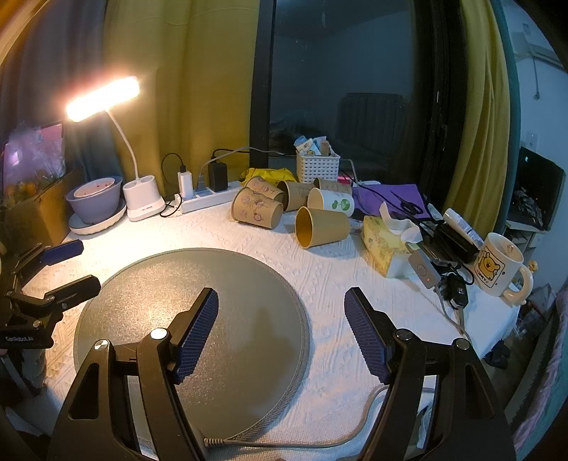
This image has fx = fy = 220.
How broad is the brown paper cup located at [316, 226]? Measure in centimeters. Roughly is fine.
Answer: roughly 6 cm
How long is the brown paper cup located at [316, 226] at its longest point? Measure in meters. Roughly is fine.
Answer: About 0.10 m.
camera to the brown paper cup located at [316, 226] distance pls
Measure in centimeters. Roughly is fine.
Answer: Roughly 34 cm.
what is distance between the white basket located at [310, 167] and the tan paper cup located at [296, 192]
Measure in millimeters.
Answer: Estimated: 96 mm.
